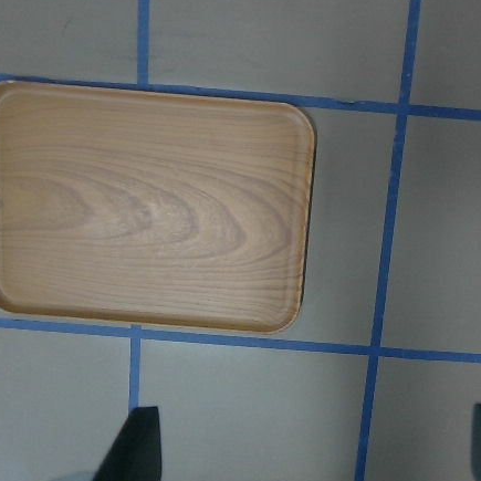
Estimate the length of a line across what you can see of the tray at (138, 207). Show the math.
True span ≈ 22.3 cm
Opposite edges: (132, 321), (150, 93)
Span in pixels = √((150 - 132)² + (321 - 93)²) = 229 px
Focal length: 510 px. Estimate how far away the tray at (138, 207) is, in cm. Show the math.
Distance from the camera = focal length · true span / span in pixels = 510 · 22.3 / 229 = 49.7 cm
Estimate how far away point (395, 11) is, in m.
0.460
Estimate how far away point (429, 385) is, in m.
0.526
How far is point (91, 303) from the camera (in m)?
0.510
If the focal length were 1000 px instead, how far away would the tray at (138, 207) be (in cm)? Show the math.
Distance from the camera = focal length · true span / span in pixels = 1000 · 22.3 / 229 = 97.4 cm
